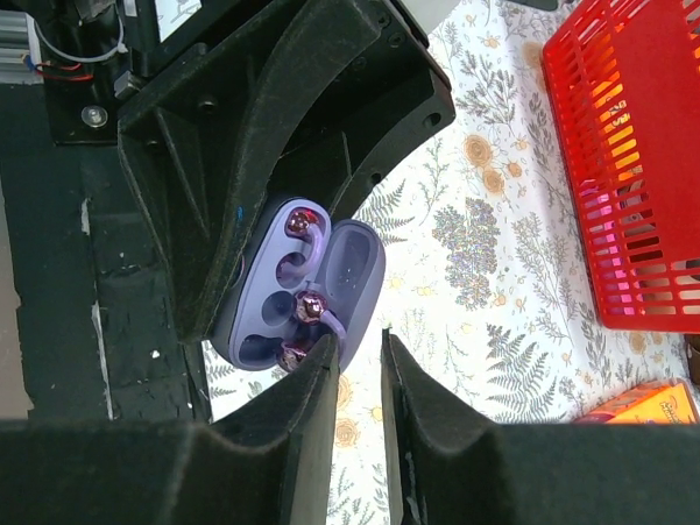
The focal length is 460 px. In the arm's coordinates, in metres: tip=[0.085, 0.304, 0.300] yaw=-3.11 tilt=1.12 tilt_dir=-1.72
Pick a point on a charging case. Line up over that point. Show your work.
Charging case: pixel (255, 319)
Spot straight below the gripper: (346, 346)
Error right in the picture ≈ -0.032 m
Error up in the picture ≈ 0.008 m
Picture right, in the arm's axes = (cos(yaw), sin(yaw)) = (cos(-3.11), sin(-3.11)) = (-1.000, -0.032)
Picture up, in the arm's axes = (-sin(yaw), cos(yaw)) = (0.032, -1.000)
Move = error right × picture right + error up × picture up = -0.032 × (-1.000, -0.032) + 0.008 × (0.032, -1.000) = (0.032, -0.007) m
Target = tip + move = (0.085, 0.304) + (0.032, -0.007) = (0.117, 0.297) m
Distance to move = √(0.032² + (-0.007)²) = 0.033 m
Lined up before the move (within 0.02 m)? 0.033 ≥ 0.02, so no
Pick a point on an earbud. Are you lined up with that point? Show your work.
Earbud: pixel (302, 226)
Spot straight below the gripper: (346, 346)
Error right in the picture ≈ -0.020 m
Error up in the picture ≈ 0.039 m
Picture right, in the arm's axes = (cos(yaw), sin(yaw)) = (cos(-3.11), sin(-3.11)) = (-1.000, -0.032)
Picture up, in the arm's axes = (-sin(yaw), cos(yaw)) = (0.032, -1.000)
Move = error right × picture right + error up × picture up = -0.020 × (-1.000, -0.032) + 0.039 × (0.032, -1.000) = (0.021, -0.038) m
Target = tip + move = (0.085, 0.304) + (0.021, -0.038) = (0.106, 0.266) m
Distance to move = √(0.021² + (-0.038)²) = 0.043 m
Lined up (within 0.02 m)? 0.043 ≥ 0.02, so no
